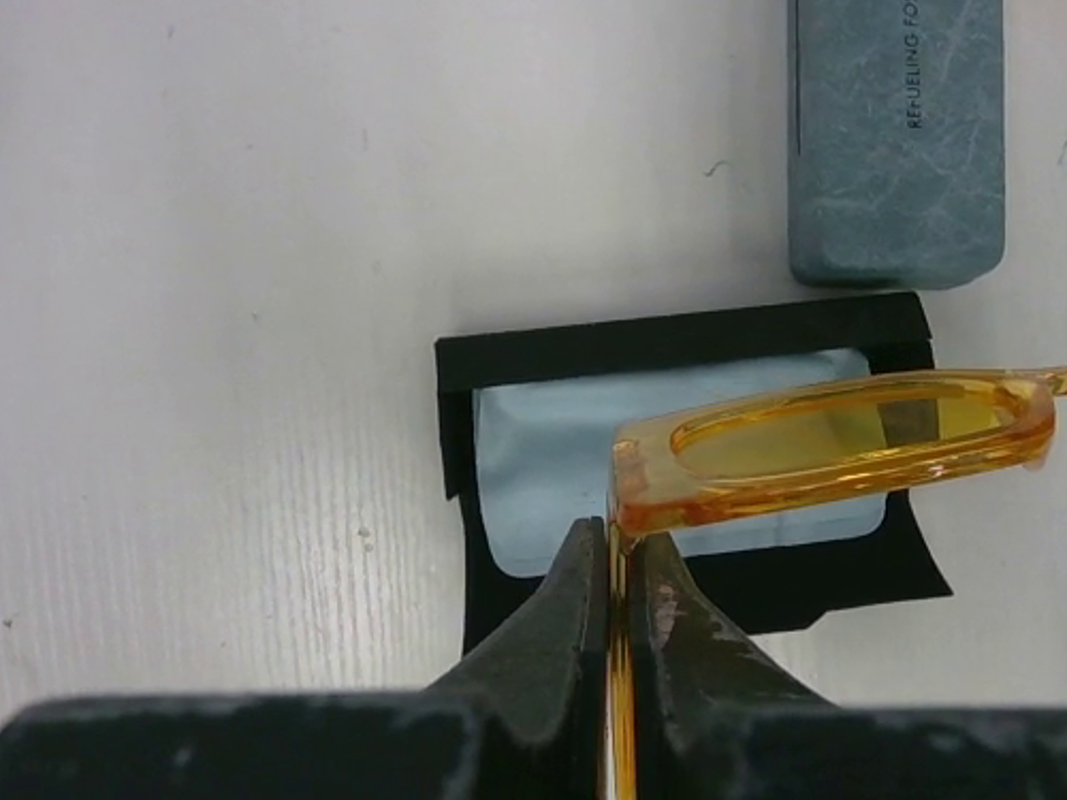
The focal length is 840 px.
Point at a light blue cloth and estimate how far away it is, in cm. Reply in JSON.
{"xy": [543, 434], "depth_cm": 27.8}
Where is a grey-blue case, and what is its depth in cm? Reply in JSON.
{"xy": [899, 33], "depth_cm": 27.0}
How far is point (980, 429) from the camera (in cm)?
12.0
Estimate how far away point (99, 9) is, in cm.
27.6
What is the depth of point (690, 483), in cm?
11.4
